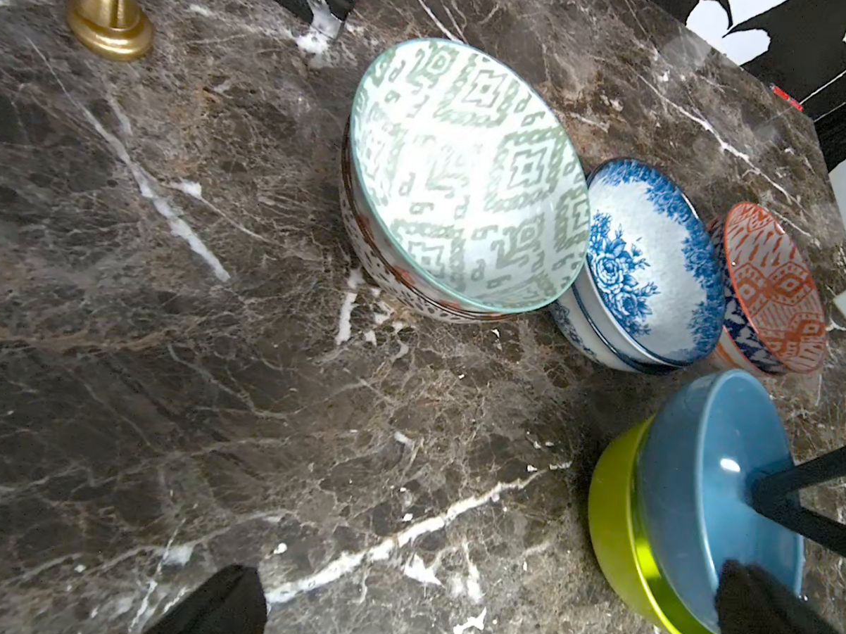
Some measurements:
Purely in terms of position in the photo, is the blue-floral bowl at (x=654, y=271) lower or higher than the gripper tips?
In the photo, the blue-floral bowl at (x=654, y=271) appears higher than the gripper tips.

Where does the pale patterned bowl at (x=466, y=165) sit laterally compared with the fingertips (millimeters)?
I'd say 12 millimeters to the left.

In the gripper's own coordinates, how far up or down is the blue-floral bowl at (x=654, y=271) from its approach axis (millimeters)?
Move the gripper 27 millimeters down.

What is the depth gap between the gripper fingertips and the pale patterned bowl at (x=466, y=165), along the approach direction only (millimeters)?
Something like 193 millimeters.

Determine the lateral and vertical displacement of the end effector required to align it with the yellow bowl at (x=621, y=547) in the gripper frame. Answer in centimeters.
Move the gripper 6.4 centimeters to the right and 10.6 centimeters down.

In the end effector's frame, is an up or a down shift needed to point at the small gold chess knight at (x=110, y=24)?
Move the gripper up.

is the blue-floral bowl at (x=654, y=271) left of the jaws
no

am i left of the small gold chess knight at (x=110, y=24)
no

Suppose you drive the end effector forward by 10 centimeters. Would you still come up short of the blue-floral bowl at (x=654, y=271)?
yes

